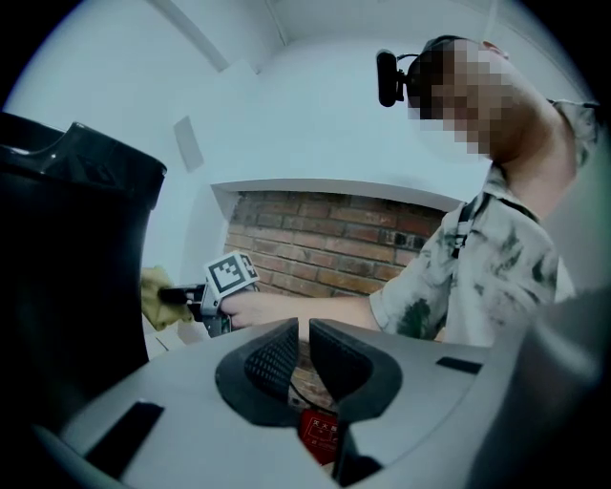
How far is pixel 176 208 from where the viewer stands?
532 mm

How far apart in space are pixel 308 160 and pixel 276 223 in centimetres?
29.5

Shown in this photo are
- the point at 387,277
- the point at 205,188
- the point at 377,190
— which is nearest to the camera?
the point at 377,190

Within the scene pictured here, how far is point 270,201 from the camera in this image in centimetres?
63.4

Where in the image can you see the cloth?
[154,298]

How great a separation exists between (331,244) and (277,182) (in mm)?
297

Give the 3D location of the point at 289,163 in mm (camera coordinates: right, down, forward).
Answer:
(-49, -259, 428)

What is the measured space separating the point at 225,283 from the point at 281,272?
0.358m

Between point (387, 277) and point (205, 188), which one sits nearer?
point (387, 277)

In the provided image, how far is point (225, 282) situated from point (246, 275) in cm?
3.7

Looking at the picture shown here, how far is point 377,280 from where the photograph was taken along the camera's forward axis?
1.515 ft

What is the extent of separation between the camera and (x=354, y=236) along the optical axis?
19.88 inches

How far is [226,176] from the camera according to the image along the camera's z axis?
0.519 metres

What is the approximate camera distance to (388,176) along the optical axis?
1.112 feet

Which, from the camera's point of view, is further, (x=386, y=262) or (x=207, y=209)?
(x=207, y=209)

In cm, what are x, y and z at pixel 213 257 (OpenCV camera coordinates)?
(-45.0, 6.7, 63.6)

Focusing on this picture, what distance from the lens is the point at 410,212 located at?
450 mm

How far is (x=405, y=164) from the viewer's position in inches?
12.85
